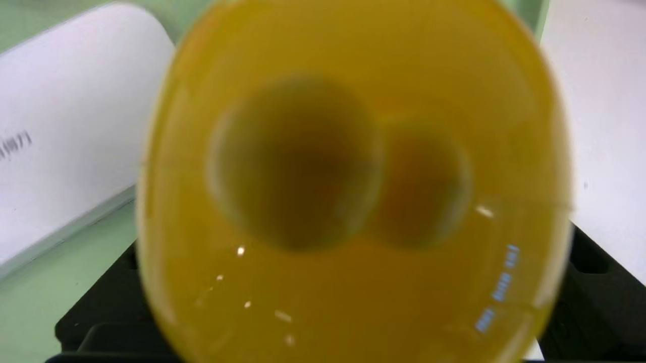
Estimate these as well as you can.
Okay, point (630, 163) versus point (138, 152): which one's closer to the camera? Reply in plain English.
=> I'd say point (138, 152).
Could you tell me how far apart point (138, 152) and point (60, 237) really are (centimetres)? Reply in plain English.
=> Around 4.4 centimeters.
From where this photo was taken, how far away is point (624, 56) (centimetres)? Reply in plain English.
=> Approximately 14.2 centimeters.
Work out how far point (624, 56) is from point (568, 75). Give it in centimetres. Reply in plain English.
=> It comes to 2.6 centimeters.
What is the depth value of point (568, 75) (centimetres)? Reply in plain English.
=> 14.2 centimeters from the camera.
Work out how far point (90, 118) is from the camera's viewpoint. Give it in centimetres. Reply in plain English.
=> Its depth is about 11.0 centimeters.
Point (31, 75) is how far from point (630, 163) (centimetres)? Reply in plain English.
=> Estimated: 23.5 centimeters.
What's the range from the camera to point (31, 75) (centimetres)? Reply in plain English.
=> 11.0 centimeters from the camera.
